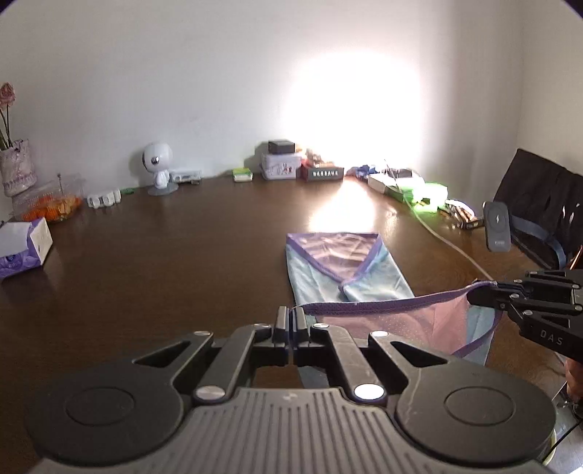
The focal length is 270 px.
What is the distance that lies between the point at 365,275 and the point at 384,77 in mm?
677

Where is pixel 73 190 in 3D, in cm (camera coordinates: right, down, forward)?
(-60.1, -15.6, 56.2)

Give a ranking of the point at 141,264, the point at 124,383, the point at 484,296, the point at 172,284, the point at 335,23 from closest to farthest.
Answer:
the point at 124,383
the point at 484,296
the point at 172,284
the point at 141,264
the point at 335,23

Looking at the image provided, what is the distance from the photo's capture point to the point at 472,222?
47.3 centimetres

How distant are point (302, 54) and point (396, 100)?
1.094ft

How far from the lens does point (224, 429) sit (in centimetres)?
4.7

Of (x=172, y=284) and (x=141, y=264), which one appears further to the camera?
(x=141, y=264)

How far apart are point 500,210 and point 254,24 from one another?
0.736m

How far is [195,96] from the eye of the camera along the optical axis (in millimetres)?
625

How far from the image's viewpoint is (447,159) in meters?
0.878

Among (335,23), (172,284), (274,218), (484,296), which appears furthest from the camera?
(335,23)

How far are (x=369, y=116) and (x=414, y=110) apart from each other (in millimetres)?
180

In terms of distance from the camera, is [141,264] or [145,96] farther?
[145,96]

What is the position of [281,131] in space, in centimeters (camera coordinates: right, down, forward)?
(-2.9, -33.0, 73.1)

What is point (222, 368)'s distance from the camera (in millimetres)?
66

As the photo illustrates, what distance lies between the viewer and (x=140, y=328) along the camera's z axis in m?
0.276

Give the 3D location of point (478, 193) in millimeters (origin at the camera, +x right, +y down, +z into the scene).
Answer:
(834, -241, 990)

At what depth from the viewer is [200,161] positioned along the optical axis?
72.3 centimetres

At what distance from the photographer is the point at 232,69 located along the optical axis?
1.995ft

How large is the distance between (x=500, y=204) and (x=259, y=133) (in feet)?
2.059

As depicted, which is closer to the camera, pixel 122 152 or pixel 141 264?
pixel 141 264

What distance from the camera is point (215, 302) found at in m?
0.322

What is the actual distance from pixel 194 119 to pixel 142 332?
0.600 m
